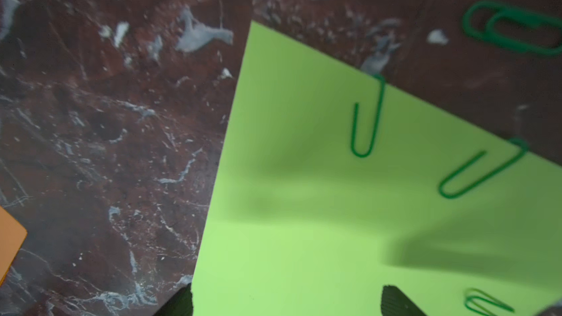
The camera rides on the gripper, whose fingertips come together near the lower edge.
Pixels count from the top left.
[INFO] the green sheet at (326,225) approach-axis distance ahead of gripper: 0.02 m
[INFO] in-plane offset from the gripper axis to the green sheet: 0.02 m right, 0.02 m up
[INFO] delta to the green paperclip at (510,13) (gripper frame): 0.06 m right, 0.10 m up, 0.01 m forward
